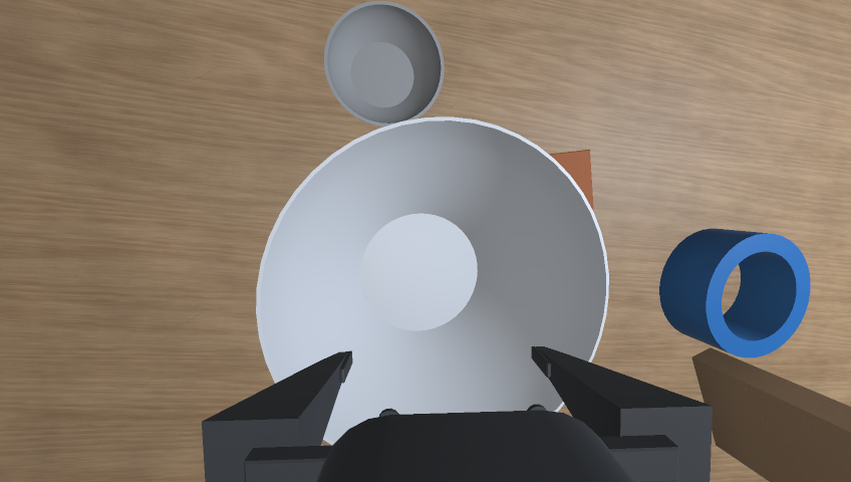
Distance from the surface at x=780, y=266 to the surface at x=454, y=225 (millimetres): 286
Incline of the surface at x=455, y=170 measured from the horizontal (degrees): 57
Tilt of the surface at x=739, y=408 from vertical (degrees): 0
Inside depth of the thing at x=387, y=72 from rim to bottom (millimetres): 23
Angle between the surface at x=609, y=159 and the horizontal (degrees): 0
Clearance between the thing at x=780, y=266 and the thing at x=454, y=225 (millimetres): 132
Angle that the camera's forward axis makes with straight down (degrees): 13
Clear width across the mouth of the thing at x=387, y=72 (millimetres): 76
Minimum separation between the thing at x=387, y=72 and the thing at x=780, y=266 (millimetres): 257
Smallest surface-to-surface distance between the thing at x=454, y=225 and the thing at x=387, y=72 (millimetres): 37
